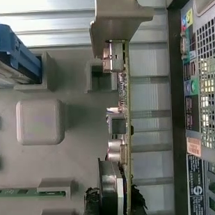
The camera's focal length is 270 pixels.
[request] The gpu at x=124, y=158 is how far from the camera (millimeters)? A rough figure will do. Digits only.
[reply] 148
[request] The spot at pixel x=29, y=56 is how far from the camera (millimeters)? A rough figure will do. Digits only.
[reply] 228
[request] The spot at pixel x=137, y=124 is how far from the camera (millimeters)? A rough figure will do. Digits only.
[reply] 322
